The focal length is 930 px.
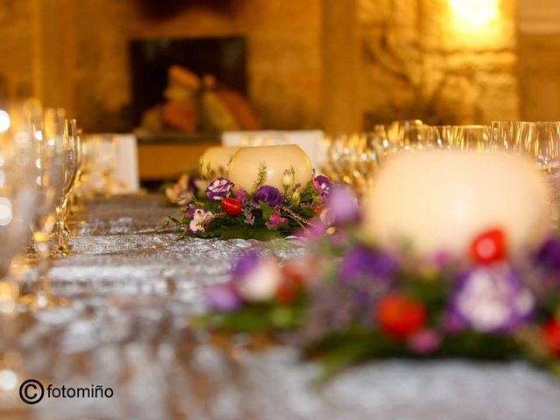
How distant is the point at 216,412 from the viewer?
0.50 m

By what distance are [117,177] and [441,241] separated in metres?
2.75

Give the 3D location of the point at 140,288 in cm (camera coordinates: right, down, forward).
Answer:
(-12, 7, 79)

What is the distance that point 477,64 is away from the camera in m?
5.82

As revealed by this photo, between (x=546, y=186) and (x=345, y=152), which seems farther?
(x=345, y=152)

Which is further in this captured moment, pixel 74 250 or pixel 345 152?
pixel 345 152

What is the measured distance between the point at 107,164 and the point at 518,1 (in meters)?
4.12

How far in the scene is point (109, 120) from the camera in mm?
6191

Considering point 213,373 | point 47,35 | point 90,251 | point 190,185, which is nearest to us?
point 213,373

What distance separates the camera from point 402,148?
6.08ft

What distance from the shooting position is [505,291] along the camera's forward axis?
0.53 metres

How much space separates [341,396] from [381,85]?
17.7 ft

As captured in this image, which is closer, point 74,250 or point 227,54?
point 74,250

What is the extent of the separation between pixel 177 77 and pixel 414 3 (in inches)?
63.5

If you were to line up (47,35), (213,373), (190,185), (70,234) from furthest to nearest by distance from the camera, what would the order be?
(47,35), (190,185), (70,234), (213,373)

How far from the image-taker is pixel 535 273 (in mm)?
552

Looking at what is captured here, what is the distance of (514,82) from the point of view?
230 inches

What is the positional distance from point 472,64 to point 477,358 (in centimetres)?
548

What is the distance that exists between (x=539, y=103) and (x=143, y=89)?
273cm

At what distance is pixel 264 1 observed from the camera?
20.1 feet

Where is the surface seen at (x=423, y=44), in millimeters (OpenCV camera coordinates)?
(900, -1036, 5805)

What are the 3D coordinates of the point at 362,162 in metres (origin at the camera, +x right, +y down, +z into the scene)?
(0.19, -0.11, 2.10)

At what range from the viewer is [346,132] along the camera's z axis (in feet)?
18.5
